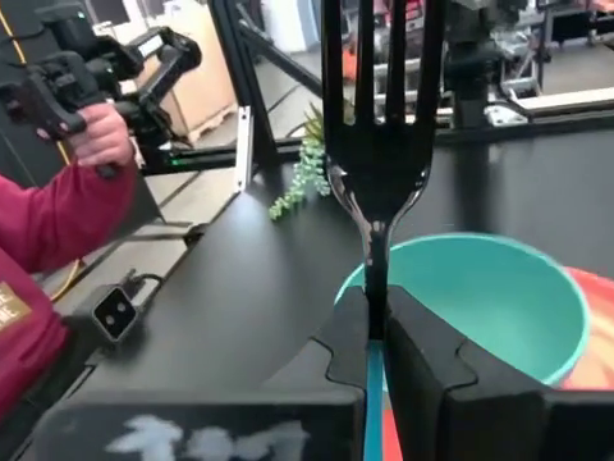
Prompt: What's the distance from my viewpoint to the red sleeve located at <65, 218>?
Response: roughly 725 mm

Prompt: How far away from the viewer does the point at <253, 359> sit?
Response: roughly 365 mm

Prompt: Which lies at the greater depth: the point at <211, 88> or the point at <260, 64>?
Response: the point at <211, 88>

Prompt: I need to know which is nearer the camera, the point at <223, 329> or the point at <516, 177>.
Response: the point at <223, 329>

